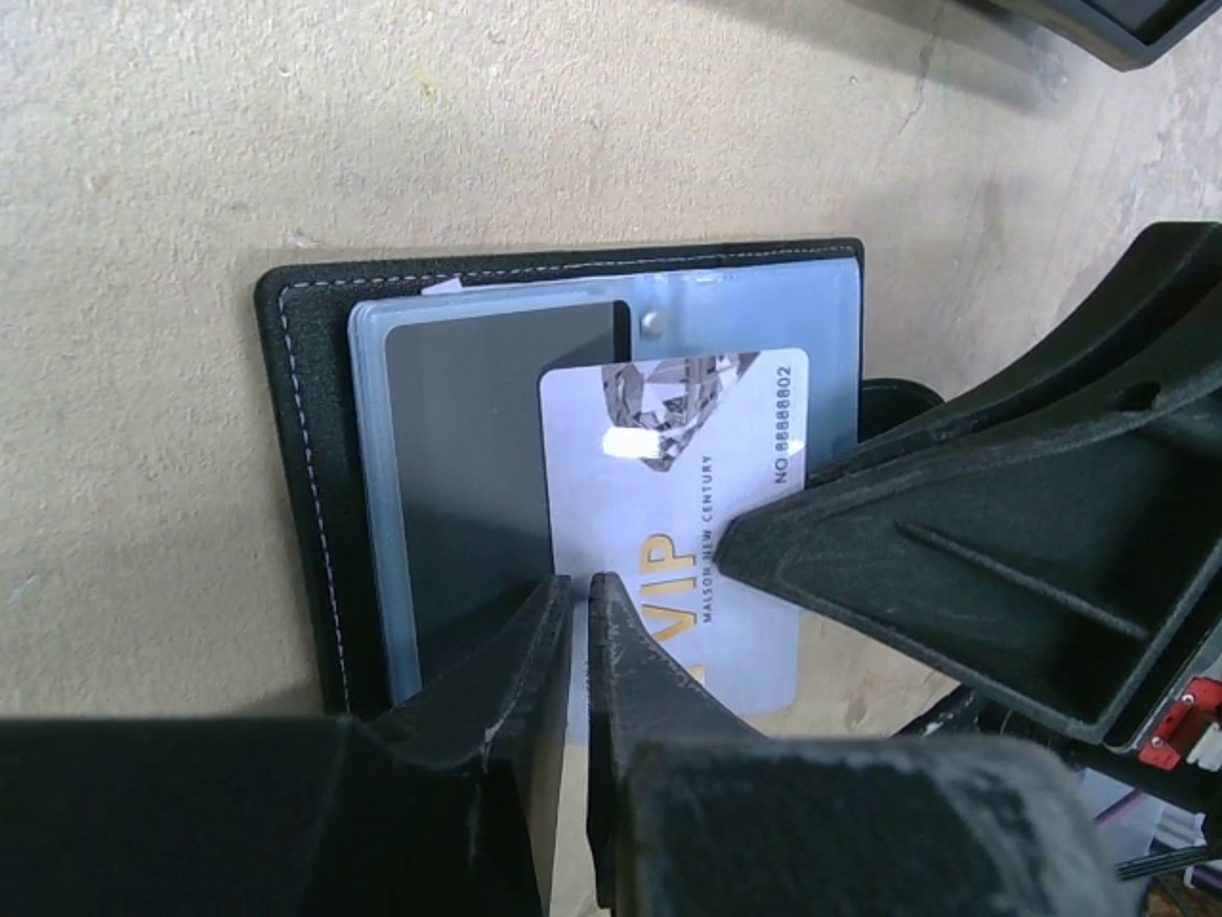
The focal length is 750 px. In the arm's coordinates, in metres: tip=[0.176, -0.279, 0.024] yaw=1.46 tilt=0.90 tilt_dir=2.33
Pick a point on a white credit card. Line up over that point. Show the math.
White credit card: pixel (669, 461)
Going straight down, the gripper lands at: (538, 570)
Gap right in the image ≈ 0.019 m
Gap up in the image ≈ 0.024 m
Image right, in the arm's axes = (cos(yaw), sin(yaw)) = (cos(1.46), sin(1.46)) = (0.111, 0.994)
Image up, in the arm's axes = (-sin(yaw), cos(yaw)) = (-0.994, 0.111)
Move = gap right · image right + gap up · image up = 0.019 · (0.111, 0.994) + 0.024 · (-0.994, 0.111) = (-0.022, 0.022) m
New position = tip + move = (0.176, -0.279) + (-0.022, 0.022) = (0.154, -0.257) m
Distance to move = √((-0.022)² + 0.022²) = 0.031 m
Lined up before the move (within 0.02 m)? 0.031 ≥ 0.02, so no
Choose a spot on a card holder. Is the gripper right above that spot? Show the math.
Card holder: pixel (308, 480)
Going straight down, the gripper lands at: (538, 570)
Gap right in the image ≈ -0.048 m
Gap up in the image ≈ 0.027 m
Image right, in the arm's axes = (cos(yaw), sin(yaw)) = (cos(1.46), sin(1.46)) = (0.111, 0.994)
Image up, in the arm's axes = (-sin(yaw), cos(yaw)) = (-0.994, 0.111)
Move = gap right · image right + gap up · image up = -0.048 · (0.111, 0.994) + 0.027 · (-0.994, 0.111) = (-0.032, -0.045) m
New position = tip + move = (0.176, -0.279) + (-0.032, -0.045) = (0.144, -0.324) m
Distance to move = √((-0.032)² + (-0.045)²) = 0.055 m
Lined up (within 0.02 m)? 0.055 ≥ 0.02, so no
